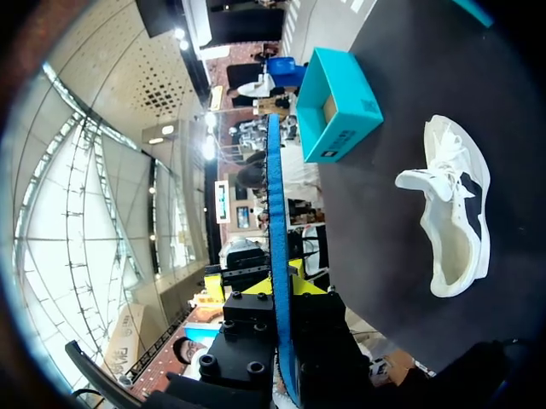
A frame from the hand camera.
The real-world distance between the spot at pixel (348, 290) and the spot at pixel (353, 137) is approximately 2.0 ft.
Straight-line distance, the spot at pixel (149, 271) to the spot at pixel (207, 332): 15.6 ft.
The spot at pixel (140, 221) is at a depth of 13.8 ft.
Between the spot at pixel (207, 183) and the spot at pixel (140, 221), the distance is 9.6 ft.
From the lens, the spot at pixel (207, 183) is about 20.7 ft away.
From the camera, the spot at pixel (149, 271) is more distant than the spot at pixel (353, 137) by 11.9 ft.
